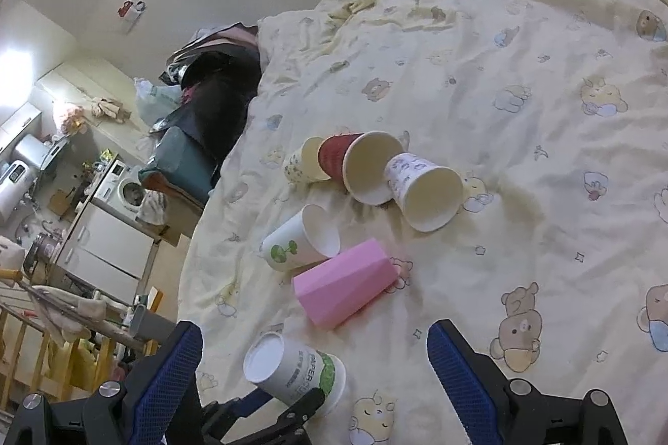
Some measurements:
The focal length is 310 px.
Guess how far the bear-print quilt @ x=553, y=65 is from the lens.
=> 0.256 m
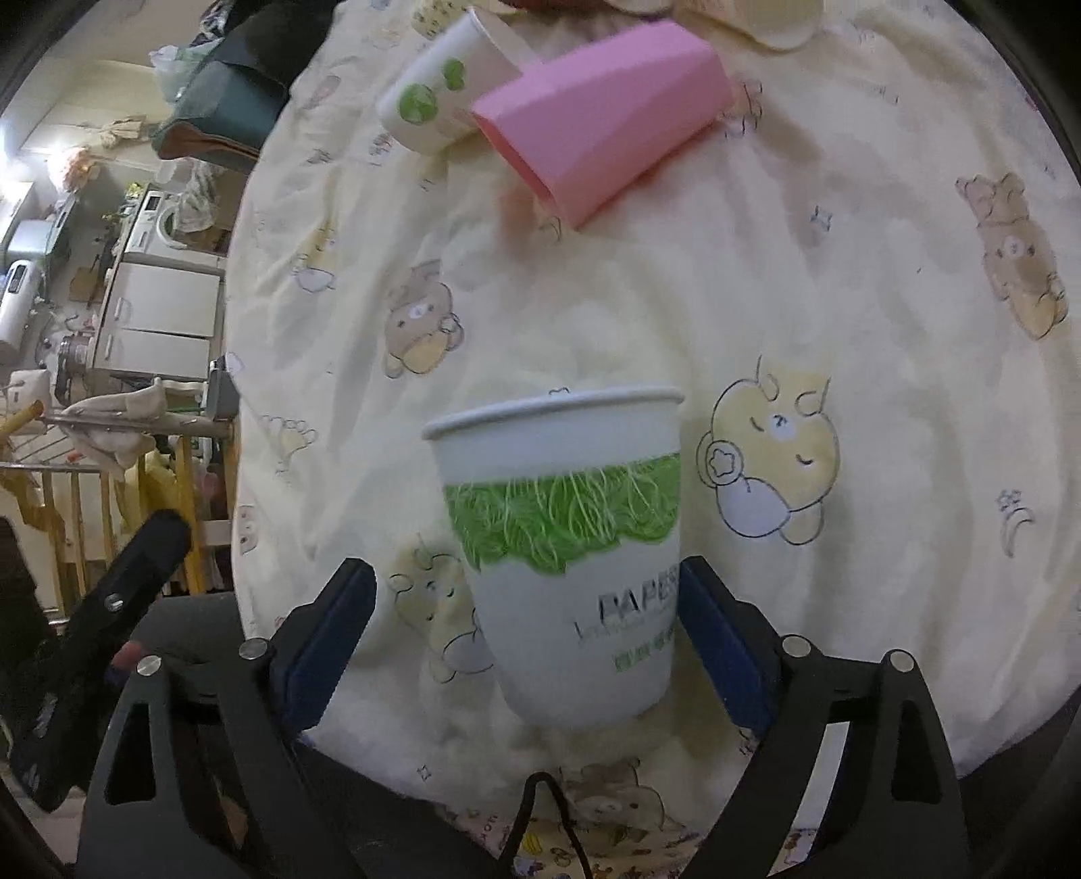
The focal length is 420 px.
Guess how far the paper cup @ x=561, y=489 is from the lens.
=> 0.082 m
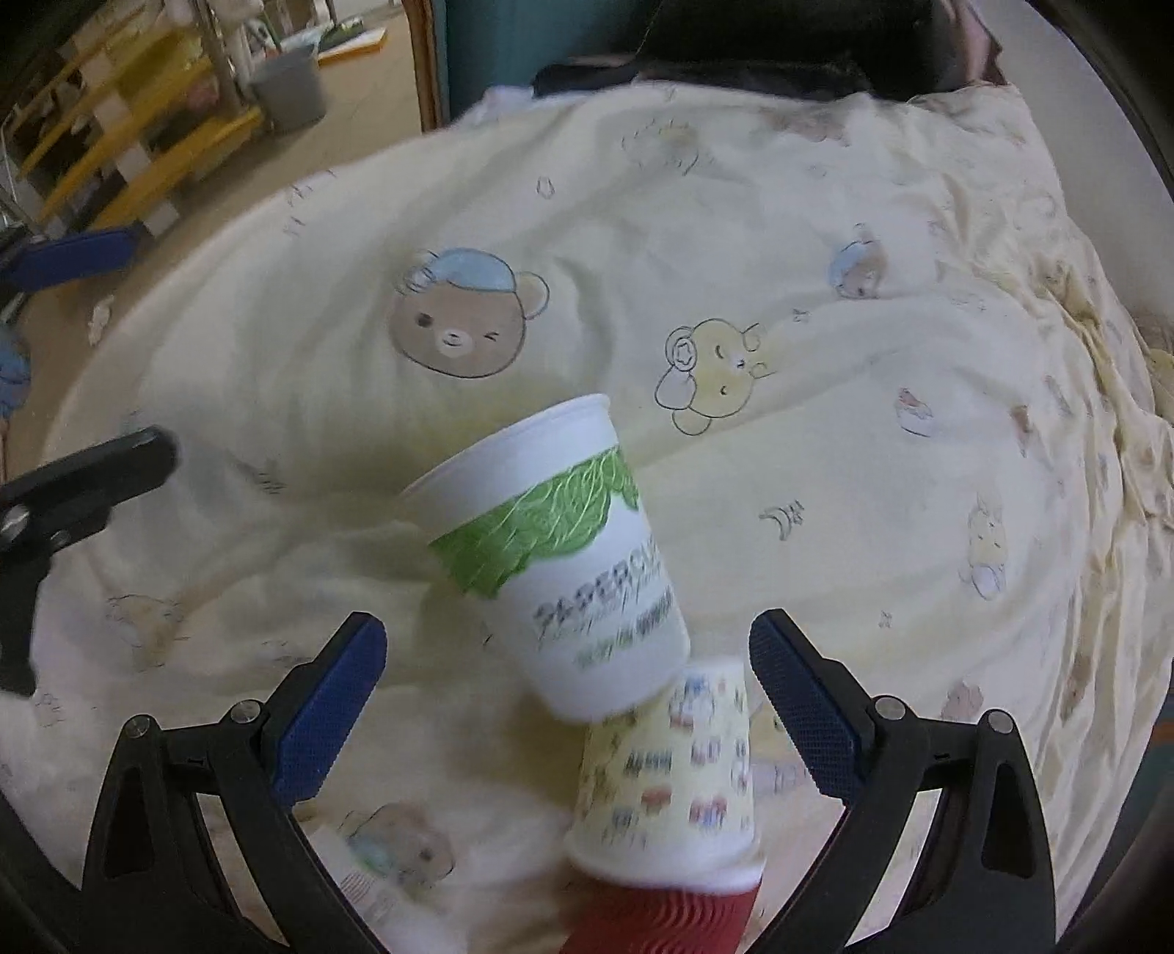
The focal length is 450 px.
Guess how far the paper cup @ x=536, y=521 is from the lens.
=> 0.108 m
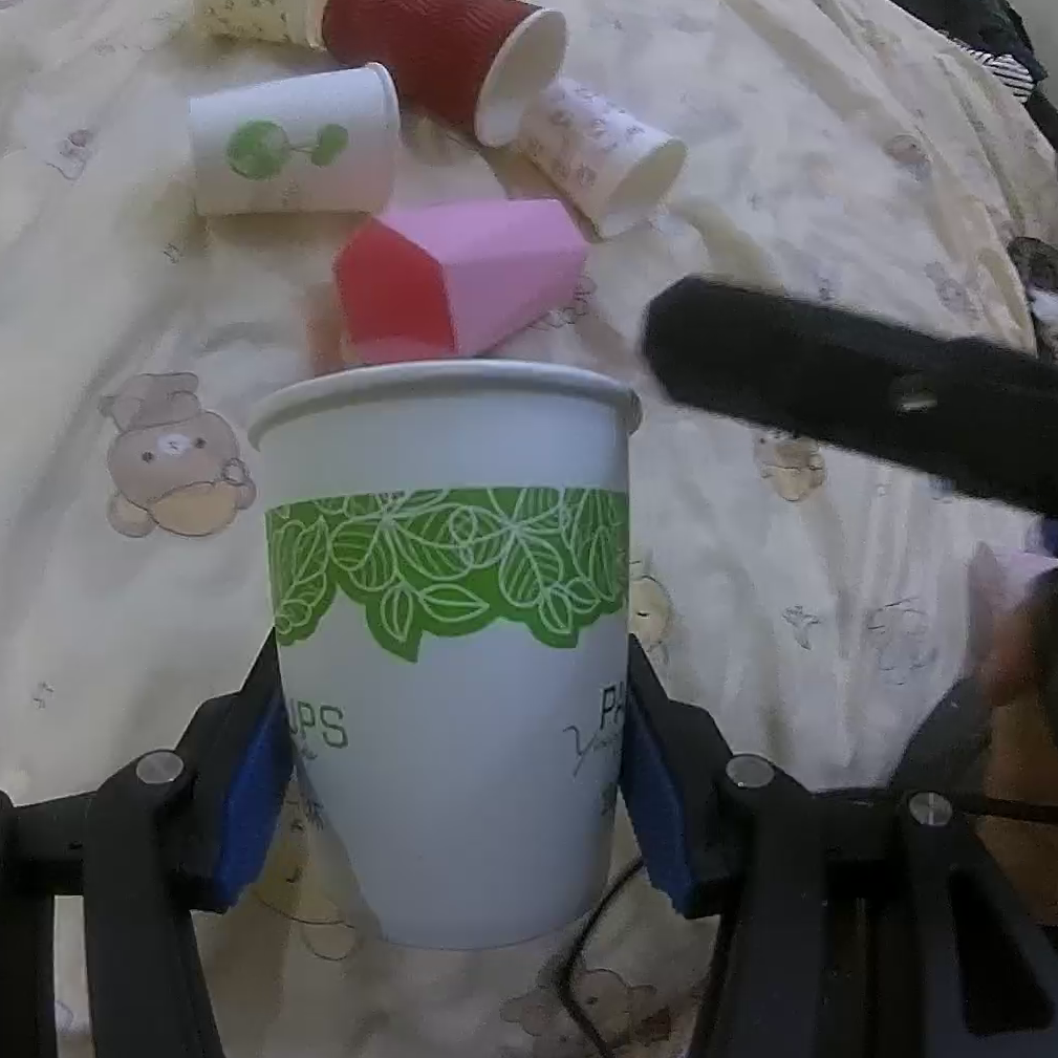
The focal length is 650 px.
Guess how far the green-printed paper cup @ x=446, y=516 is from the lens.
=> 0.082 m
